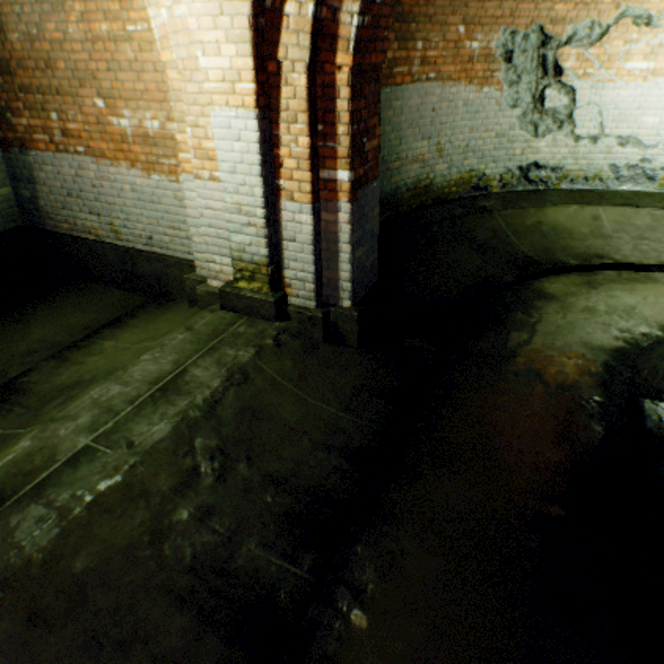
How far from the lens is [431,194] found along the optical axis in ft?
22.6

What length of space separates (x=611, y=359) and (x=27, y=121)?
701cm

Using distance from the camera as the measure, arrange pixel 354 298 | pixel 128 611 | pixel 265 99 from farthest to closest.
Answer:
pixel 354 298 > pixel 265 99 > pixel 128 611

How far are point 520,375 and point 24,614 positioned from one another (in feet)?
12.9

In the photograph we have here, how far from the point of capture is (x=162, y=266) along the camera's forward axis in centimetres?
588

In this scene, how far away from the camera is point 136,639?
2.74 metres

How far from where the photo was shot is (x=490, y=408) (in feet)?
14.3

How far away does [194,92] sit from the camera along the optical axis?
414 cm

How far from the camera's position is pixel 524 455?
12.8ft

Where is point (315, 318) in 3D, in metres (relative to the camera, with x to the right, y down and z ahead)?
(-0.14, -0.15, 4.64)

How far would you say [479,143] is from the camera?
6.89 meters

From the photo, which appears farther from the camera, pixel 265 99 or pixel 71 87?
pixel 71 87

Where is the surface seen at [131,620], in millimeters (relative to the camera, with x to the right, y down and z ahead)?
(-1002, 1425, 2796)

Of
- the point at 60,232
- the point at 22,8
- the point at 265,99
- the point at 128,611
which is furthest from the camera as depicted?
the point at 60,232

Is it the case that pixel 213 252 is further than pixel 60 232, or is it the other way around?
pixel 60 232

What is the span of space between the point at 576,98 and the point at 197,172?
5.62 metres

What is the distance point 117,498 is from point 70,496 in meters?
0.26

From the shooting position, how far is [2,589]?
2680 mm

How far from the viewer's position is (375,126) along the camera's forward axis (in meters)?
4.26

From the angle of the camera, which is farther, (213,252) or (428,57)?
(428,57)

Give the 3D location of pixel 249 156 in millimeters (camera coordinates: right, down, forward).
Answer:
(-681, -1471, 4054)

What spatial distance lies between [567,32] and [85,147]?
6353 millimetres

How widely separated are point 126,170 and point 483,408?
450 cm
